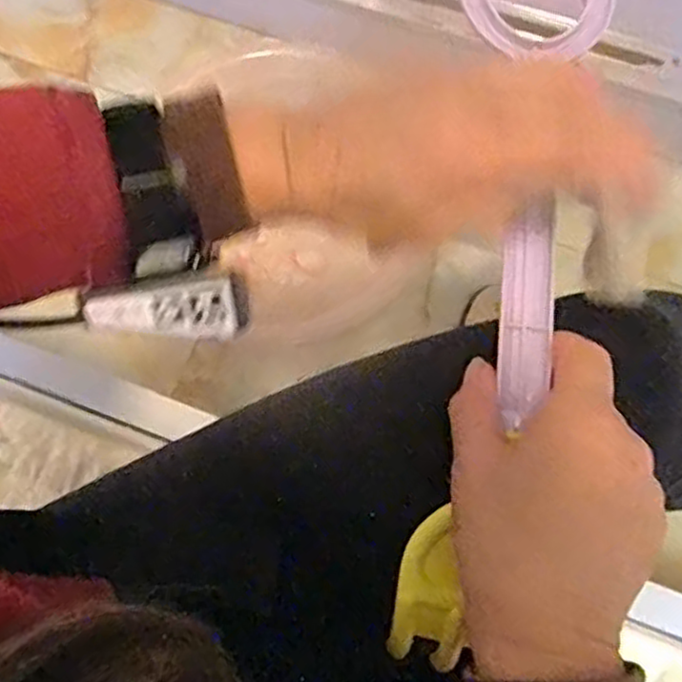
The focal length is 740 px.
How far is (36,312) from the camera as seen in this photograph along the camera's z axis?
319mm

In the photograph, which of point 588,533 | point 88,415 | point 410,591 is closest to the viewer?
point 588,533

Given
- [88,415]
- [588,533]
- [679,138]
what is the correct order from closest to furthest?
[588,533] → [88,415] → [679,138]

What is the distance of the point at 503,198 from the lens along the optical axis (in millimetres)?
279

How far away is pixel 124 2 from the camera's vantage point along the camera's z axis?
4.092 ft

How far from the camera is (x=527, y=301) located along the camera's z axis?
312mm

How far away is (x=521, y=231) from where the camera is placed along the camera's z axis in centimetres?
31.7

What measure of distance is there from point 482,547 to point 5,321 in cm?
21.5

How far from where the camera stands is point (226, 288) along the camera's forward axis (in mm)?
312

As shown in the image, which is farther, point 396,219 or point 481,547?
point 396,219

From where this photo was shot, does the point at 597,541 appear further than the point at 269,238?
No

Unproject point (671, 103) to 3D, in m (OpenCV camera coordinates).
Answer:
(0.399, -0.286, 0.878)

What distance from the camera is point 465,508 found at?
267mm

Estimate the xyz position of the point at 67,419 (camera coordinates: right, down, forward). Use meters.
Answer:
(-0.189, 0.054, 0.514)

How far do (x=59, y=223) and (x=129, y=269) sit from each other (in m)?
0.034

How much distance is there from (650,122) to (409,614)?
2.648 ft

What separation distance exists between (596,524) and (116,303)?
207 millimetres

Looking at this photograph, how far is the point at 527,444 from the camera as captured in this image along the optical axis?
0.865 ft

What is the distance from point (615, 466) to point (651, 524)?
3.0 cm

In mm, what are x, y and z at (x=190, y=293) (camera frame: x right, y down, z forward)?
(-64, -20, 313)

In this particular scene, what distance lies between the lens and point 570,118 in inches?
37.13

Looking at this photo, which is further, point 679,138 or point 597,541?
point 679,138
